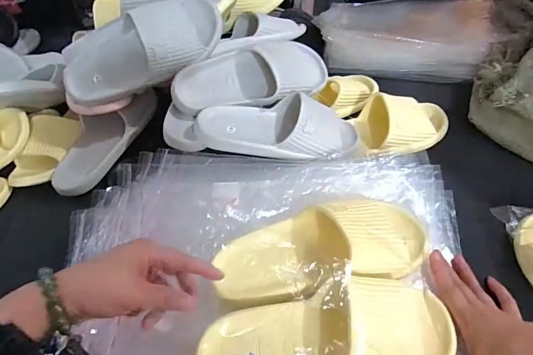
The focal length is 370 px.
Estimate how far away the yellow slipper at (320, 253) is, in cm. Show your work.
Edge pixels: (215, 282), (427, 239)
True size across the line of sight ≈ 25.2 cm
Apparent size = √((427 - 215)² + (282 - 239)²) = 216 px
Distance = focal length · true size / apparent size = 370 · 25.2 / 216 = 43.2 cm
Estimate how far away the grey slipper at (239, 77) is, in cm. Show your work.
Edge pixels: (172, 100), (321, 58)
True size across the line of sight ≈ 26.0 cm
Apparent size = √((321 - 172)² + (100 - 58)²) = 155 px
Distance = focal length · true size / apparent size = 370 · 26.0 / 155 = 62.1 cm
